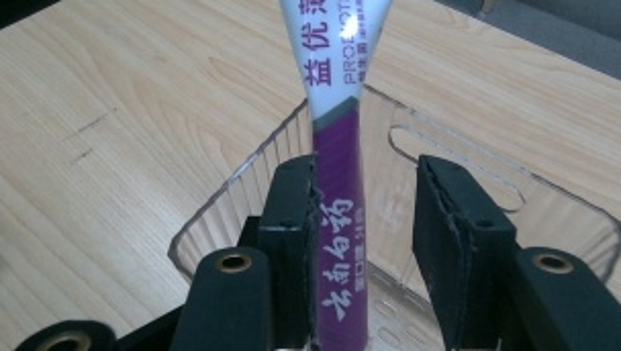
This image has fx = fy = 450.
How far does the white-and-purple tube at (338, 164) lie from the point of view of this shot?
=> Approximately 0.138 m
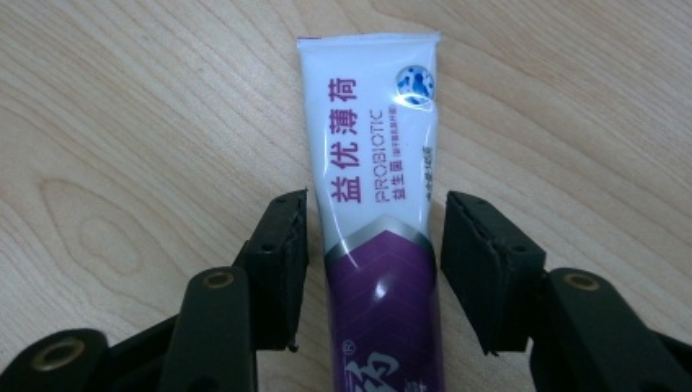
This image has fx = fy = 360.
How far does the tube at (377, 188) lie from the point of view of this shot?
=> Approximately 0.098 m
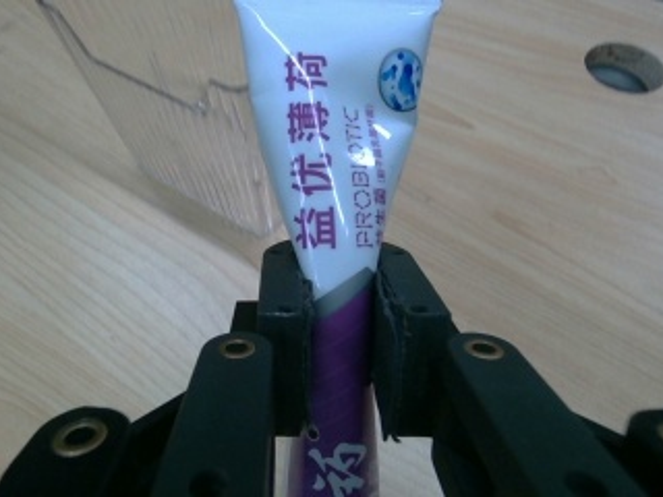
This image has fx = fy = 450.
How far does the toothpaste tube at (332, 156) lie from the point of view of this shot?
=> Approximately 0.085 m
